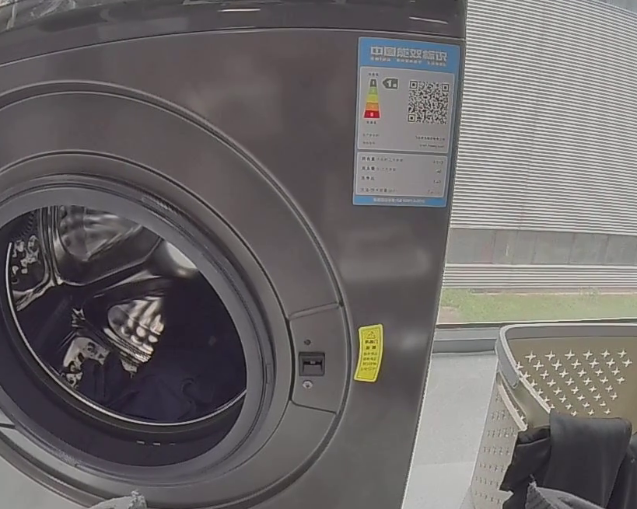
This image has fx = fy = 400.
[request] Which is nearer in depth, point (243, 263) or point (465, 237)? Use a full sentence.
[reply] Comparing point (243, 263) with point (465, 237), the nearer to the camera is point (243, 263).
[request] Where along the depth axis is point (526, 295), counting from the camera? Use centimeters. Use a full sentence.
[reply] Seen from the camera, point (526, 295) lies at a depth of 120.3 centimetres.
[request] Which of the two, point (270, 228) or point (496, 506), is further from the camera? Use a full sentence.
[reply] Comparing how far point (270, 228) and point (496, 506) are from the camera, the farther is point (496, 506).
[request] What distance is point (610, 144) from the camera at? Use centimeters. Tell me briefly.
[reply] Judging by eye, point (610, 144) is 105.1 centimetres from the camera.
